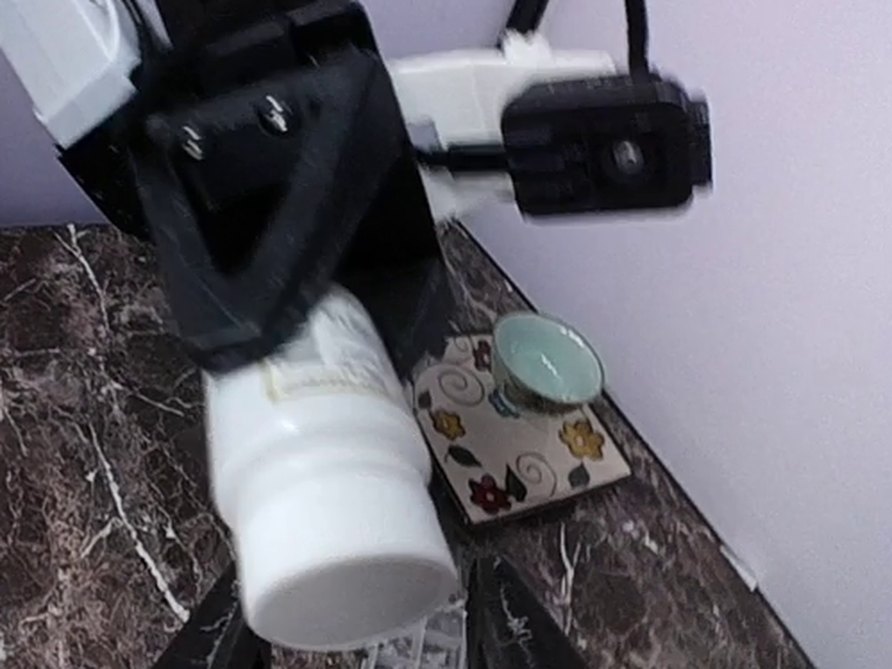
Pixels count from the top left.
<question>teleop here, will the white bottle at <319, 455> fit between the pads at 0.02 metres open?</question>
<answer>No</answer>
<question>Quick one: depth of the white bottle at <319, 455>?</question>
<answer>Roughly 0.076 metres from the viewpoint.</answer>
